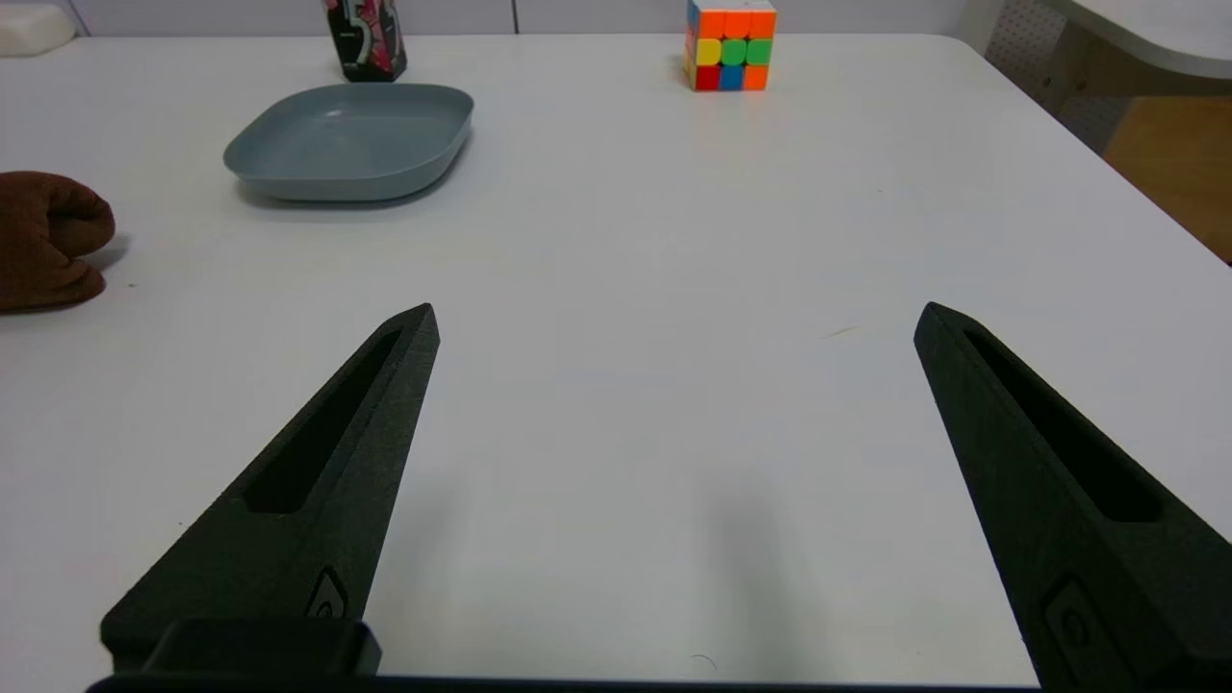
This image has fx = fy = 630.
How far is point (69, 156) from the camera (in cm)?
40.6
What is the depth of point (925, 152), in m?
0.401
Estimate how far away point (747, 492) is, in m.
0.217
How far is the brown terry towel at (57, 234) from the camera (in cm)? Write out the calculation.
Real size: about 5.9 cm
Edge pixels: (57, 175), (57, 305)
Size in pixels = 305 - 175 = 130 px
Distance from the camera = focal length * real size / size in pixels = 630 * 5.9 / 130 = 28.6 cm
